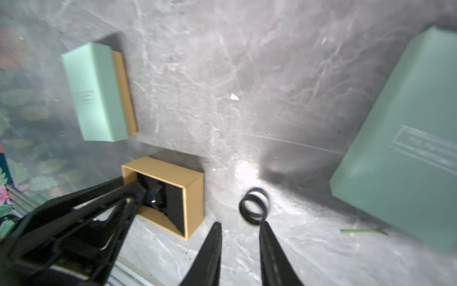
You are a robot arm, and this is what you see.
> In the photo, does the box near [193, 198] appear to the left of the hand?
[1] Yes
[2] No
1
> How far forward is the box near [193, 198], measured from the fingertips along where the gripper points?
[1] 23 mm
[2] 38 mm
2
